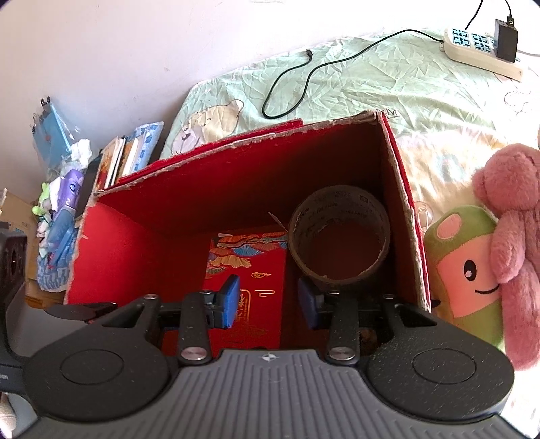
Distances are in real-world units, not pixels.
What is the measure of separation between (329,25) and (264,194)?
0.427 meters

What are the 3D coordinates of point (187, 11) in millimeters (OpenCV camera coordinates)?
(-172, -430, 368)

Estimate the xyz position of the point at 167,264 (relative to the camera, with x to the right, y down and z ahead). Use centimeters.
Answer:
(-14.1, 6.3, 32.2)

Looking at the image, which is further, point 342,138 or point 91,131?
point 91,131

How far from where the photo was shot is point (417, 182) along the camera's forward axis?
23.9cm

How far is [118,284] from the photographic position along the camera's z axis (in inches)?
10.04

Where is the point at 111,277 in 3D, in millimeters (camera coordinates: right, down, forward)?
(-187, 68, 248)

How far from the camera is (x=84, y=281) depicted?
211 mm

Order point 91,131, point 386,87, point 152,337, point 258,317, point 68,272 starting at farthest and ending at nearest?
point 91,131 > point 68,272 > point 386,87 > point 258,317 > point 152,337

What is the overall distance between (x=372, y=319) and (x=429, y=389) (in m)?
0.047

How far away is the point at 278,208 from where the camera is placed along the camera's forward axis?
0.822 feet

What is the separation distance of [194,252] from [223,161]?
6.46 inches

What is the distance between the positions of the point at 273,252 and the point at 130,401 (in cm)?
18.5

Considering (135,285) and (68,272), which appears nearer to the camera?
(135,285)

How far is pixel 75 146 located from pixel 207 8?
58.7cm

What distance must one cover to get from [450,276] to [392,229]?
5.8cm

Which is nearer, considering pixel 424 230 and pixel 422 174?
pixel 424 230

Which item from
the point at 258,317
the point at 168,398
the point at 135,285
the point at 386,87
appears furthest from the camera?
the point at 386,87

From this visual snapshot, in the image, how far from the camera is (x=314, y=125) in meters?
0.153

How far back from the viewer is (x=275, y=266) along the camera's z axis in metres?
0.211

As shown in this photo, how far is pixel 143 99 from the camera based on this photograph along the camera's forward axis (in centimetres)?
58.0

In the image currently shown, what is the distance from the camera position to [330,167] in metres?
0.189

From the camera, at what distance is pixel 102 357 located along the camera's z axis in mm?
46
